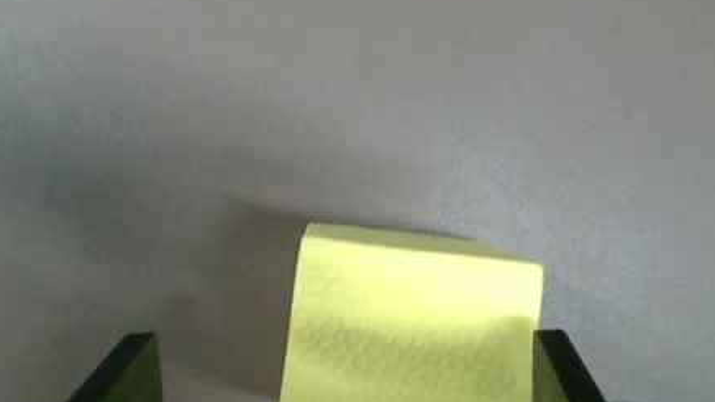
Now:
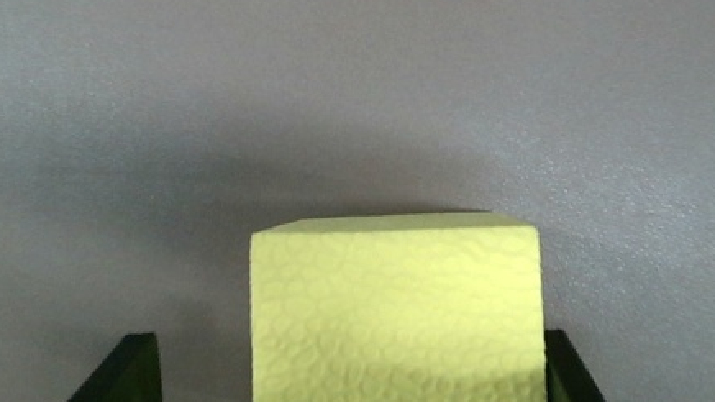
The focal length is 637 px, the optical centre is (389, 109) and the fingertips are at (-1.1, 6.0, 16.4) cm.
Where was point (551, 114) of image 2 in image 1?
[540, 163]
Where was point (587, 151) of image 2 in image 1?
[564, 201]
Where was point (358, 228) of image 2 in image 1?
[396, 244]
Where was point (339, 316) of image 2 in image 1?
[368, 318]
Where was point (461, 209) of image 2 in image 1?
[453, 234]
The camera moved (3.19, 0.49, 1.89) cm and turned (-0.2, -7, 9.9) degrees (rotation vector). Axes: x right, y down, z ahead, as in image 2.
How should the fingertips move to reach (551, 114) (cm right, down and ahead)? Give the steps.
Match in image 1: (540, 163)
Lens distortion: small
With the camera's turn undone = (540, 163) rotated by (0.2, 7, -9.9) degrees = (632, 128)
Shift in x = 632 - 551 = 81 px
Pixels from centre = 632 - 389 = 243 px
Depth = (focal length * move right - pixels from centre * move ahead) / shift = (637 * 3.19 - 243 * 1.89) / 81 = (2032.03 - 459.27) / 81 = 1572.76 / 81 = 19.4 cm
Right of the camera = (x - centre x) * depth / focal length = (551 - 389) * 19.4 / 637 = 4.9 cm
Down from the camera = (y - centre y) * depth / focal length = (114 - 109) * 19.4 / 637 = 0.2 cm
From the fingertips = (right, down, depth) - fingertips = (4.9, 0.2, 19.4) - (-1.1, 6.0, 16.4) = (6.0, -5.8, 3.0) cm
Between the fingers? no
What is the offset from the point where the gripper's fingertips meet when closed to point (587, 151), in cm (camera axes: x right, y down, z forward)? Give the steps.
Match in image 1: (564, 201)
Lens distortion: small
With the camera's turn undone = (564, 201) rotated by (0.2, 7, -9.9) degrees = (664, 163)
Shift in x = 664 - 587 = 77 px
Pixels from centre = 664 - 389 = 275 px
Depth = (focal length * move right - pixels from centre * move ahead) / shift = (637 * 3.19 - 275 * 1.89) / 77 = (2032.03 - 519.75) / 77 = 1512.28 / 77 = 19.6 cm
Right of the camera = (x - centre x) * depth / focal length = (587 - 389) * 19.6 / 637 = 6.1 cm
Down from the camera = (y - centre y) * depth / focal length = (151 - 109) * 19.6 / 637 = 1.3 cm
From the fingertips = (right, down, depth) - fingertips = (6.1, 1.3, 19.6) - (-1.1, 6.0, 16.4) = (7.2, -4.7, 3.2) cm
Between the fingers? no
